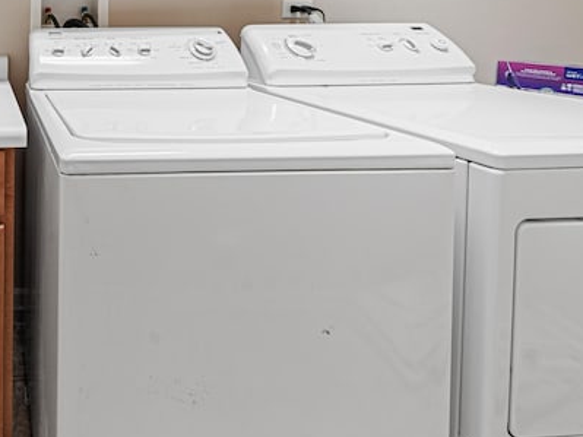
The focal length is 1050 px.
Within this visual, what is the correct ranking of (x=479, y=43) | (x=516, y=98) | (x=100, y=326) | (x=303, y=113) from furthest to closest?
(x=479, y=43)
(x=516, y=98)
(x=303, y=113)
(x=100, y=326)

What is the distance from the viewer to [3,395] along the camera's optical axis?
1.99 metres

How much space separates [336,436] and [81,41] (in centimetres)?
139

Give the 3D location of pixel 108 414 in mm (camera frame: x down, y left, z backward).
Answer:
(278, 259, -1492)

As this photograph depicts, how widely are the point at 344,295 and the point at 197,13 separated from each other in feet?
5.25

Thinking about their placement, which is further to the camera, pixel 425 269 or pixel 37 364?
pixel 37 364

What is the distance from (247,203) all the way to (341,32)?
4.46 ft

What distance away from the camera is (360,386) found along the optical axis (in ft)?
5.14

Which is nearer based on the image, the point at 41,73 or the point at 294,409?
the point at 294,409

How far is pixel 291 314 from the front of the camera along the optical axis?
1526 millimetres

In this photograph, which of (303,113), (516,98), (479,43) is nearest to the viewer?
(303,113)

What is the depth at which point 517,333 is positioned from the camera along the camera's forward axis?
5.16 feet

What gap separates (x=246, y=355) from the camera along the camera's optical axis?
1524 millimetres

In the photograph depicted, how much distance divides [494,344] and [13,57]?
5.69ft

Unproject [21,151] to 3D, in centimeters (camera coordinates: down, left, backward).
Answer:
(-19, 75, -289)

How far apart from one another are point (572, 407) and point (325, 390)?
381 mm

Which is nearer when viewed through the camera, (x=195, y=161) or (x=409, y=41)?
(x=195, y=161)

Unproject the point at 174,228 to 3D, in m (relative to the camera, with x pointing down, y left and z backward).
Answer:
(0.01, 0.16, -1.47)

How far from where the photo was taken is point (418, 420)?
160cm

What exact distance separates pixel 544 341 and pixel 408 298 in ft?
0.71

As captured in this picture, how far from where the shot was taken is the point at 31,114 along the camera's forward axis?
2.36 m

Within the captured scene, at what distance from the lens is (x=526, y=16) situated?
321cm

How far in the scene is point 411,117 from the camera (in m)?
1.93
